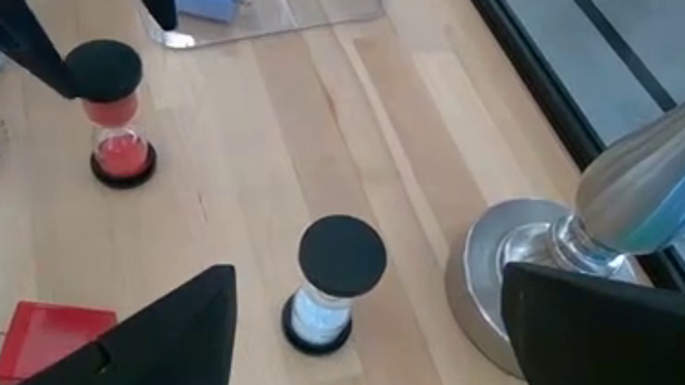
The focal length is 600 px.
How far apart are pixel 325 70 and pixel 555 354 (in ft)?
1.508

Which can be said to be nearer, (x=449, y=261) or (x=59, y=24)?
(x=449, y=261)

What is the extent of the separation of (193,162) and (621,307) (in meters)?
0.400

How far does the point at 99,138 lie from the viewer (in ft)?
1.319

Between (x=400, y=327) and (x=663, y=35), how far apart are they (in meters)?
2.175

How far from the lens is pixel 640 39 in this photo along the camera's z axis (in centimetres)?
211.5

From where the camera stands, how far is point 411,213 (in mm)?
459

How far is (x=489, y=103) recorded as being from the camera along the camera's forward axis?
54.2cm

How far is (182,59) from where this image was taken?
50.2 cm

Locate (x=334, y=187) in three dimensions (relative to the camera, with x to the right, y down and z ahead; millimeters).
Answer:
(-7, -4, 459)

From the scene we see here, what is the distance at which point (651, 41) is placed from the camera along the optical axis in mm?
2119

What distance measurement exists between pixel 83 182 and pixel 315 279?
8.41 inches

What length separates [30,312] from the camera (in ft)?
1.102

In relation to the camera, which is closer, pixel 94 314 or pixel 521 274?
pixel 521 274

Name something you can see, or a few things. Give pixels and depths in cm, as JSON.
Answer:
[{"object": "red-sand hourglass", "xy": [119, 118], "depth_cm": 37.0}]

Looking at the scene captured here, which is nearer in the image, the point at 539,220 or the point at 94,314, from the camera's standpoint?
the point at 94,314

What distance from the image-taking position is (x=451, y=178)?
48.5cm

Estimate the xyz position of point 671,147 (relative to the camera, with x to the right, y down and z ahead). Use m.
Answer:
(0.156, -0.021, 0.287)
